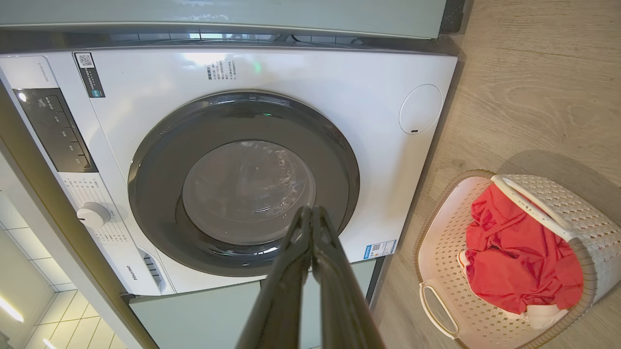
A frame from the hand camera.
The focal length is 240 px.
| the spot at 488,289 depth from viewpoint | 0.43 meters |
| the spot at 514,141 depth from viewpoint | 0.43 meters |
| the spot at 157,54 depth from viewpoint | 0.39 meters |
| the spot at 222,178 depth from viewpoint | 0.53 meters |
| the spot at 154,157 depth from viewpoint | 0.44 meters |
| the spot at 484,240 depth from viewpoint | 0.42 meters |
